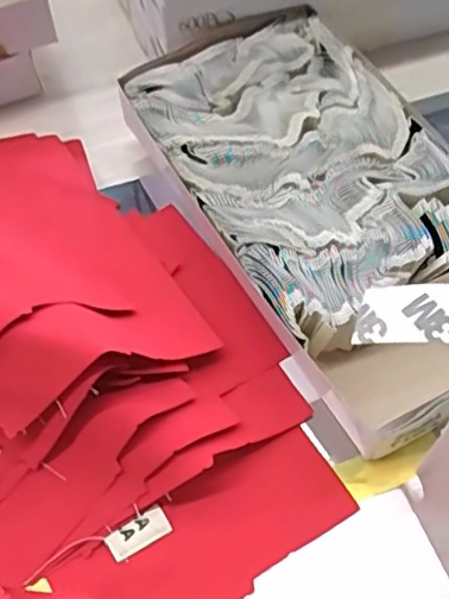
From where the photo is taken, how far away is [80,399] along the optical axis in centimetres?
34.9

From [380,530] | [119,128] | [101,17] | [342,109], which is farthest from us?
[101,17]

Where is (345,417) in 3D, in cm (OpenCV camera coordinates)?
(7.2, 7.2, 39.3)

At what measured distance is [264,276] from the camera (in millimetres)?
416

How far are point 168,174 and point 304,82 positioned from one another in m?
0.115

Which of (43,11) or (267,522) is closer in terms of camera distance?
(267,522)

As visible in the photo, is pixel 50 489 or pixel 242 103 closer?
pixel 50 489

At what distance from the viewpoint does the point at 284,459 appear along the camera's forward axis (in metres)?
0.380

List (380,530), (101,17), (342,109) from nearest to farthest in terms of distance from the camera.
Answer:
(380,530), (342,109), (101,17)

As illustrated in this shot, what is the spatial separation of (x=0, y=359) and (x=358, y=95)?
0.307 meters

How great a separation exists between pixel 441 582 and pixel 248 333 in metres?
0.186

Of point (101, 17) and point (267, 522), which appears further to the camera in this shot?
point (101, 17)

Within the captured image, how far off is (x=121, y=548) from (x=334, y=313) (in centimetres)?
18.0

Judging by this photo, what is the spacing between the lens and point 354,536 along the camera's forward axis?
0.353 metres

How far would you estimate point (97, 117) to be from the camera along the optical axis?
1.869 feet

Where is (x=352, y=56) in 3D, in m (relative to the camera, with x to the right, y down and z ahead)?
(0.092, -0.167, 0.523)

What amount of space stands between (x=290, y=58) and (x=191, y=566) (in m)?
0.363

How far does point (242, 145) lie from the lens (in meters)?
0.473

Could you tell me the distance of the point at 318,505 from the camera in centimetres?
36.4

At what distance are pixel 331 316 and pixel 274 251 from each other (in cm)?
5.7

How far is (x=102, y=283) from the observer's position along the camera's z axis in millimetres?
409

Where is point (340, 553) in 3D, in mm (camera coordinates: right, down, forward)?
(64, 139, 349)

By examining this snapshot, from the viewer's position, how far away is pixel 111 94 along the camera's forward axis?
580mm
